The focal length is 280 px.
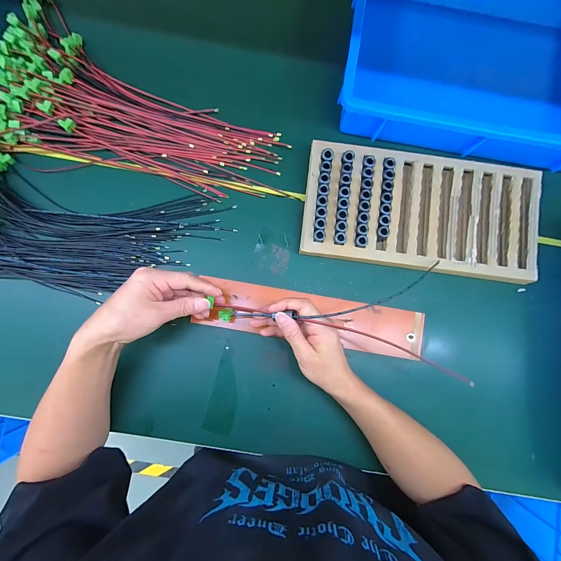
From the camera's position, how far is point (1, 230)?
40.0cm

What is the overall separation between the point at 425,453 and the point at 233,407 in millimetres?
258

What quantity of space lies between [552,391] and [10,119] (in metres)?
0.910

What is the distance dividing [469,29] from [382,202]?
14.07 inches

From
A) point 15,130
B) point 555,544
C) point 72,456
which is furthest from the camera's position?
point 555,544

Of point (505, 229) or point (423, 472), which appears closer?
point (423, 472)

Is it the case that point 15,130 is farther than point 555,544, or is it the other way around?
point 555,544

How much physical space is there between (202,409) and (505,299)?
49.4cm

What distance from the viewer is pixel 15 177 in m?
0.427

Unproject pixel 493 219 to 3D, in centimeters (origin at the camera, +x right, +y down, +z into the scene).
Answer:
(32.3, -8.9, 44.5)

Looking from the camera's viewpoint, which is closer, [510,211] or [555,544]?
[510,211]

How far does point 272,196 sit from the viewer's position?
45.1cm

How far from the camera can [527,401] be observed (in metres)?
0.419

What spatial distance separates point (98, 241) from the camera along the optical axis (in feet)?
1.356

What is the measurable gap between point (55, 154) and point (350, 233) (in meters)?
0.464

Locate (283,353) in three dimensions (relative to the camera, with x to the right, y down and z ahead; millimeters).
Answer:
(3, 113, 420)

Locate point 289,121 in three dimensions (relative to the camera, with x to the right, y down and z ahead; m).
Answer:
(0.013, -0.258, 0.480)

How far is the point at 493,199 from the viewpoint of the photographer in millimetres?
448

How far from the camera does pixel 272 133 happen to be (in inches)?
18.38

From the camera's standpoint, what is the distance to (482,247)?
17.26 inches

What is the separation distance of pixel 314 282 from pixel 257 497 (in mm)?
284

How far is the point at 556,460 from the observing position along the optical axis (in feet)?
1.352

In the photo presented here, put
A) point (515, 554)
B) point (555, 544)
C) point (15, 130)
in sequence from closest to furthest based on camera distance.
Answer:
point (515, 554), point (15, 130), point (555, 544)
